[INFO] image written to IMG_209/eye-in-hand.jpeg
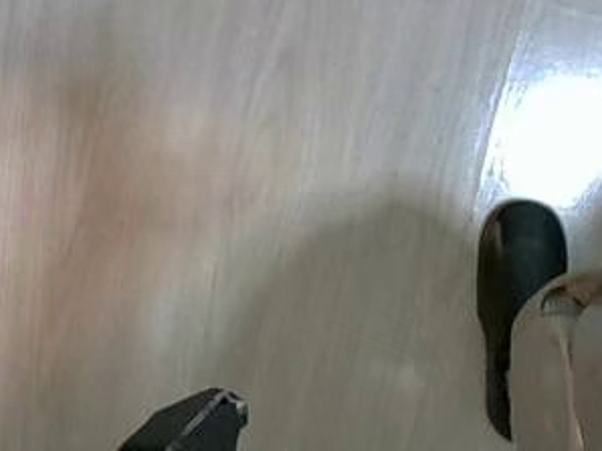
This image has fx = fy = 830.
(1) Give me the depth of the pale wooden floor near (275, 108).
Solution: 608 mm
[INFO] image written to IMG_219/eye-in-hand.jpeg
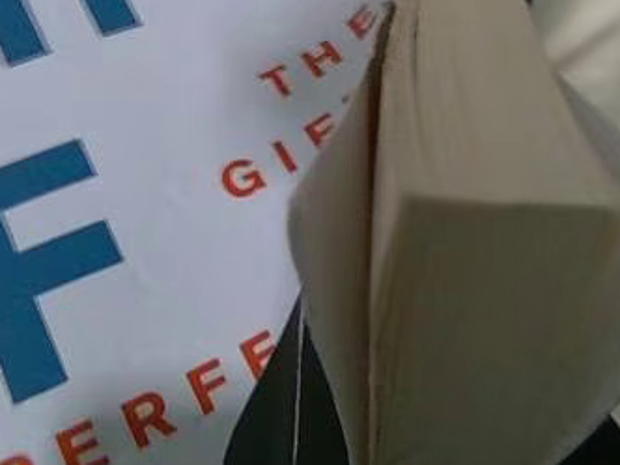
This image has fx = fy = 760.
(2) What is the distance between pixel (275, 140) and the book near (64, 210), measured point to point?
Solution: 37 mm
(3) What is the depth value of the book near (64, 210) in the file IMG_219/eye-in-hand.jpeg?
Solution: 125 mm
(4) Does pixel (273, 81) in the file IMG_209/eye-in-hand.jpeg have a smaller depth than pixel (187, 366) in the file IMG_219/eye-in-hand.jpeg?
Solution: nope
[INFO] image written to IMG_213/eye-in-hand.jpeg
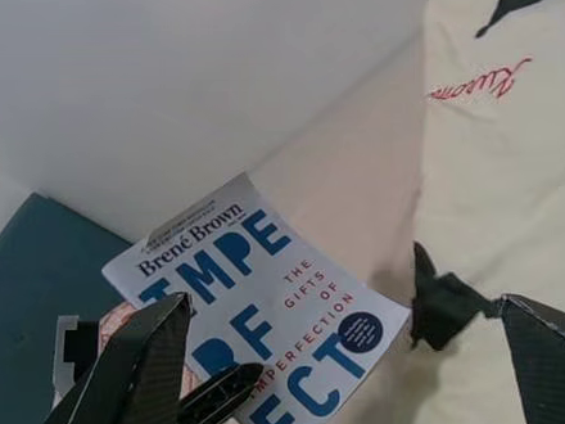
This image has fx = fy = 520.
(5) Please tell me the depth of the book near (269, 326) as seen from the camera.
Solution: 403 mm
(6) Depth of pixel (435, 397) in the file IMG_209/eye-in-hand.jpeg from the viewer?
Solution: 619 mm
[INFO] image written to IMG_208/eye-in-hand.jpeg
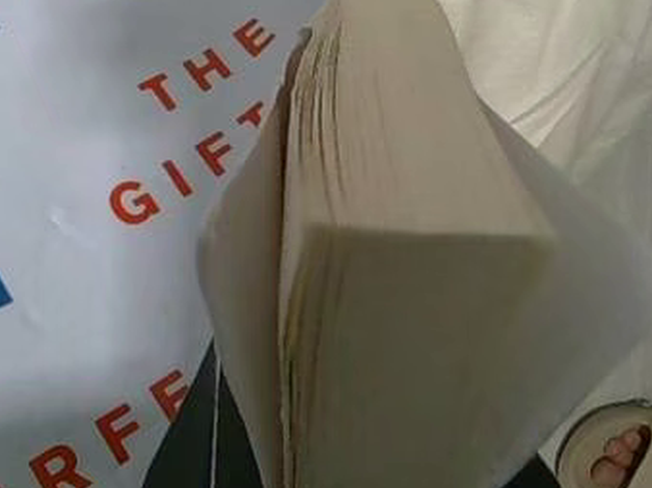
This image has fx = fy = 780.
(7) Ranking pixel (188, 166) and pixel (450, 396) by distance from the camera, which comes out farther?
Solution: pixel (188, 166)
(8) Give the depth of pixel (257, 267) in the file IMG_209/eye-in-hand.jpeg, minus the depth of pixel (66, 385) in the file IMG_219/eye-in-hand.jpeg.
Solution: 506 mm
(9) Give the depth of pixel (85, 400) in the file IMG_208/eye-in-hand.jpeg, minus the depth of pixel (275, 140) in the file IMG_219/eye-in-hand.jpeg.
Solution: -20 mm
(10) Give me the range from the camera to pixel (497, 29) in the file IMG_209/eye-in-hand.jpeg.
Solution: 587 mm
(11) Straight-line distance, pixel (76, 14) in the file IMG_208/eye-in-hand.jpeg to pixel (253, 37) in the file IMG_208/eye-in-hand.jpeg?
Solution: 31 mm
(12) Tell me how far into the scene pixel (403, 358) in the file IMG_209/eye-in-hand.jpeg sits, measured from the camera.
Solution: 619 mm
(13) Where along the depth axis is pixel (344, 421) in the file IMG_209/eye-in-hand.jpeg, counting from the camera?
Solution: 627 mm
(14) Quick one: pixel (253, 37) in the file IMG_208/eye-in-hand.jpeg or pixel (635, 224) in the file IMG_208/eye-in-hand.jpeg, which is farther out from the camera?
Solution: pixel (635, 224) in the file IMG_208/eye-in-hand.jpeg
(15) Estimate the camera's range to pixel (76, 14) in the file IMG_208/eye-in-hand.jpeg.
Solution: 130 mm
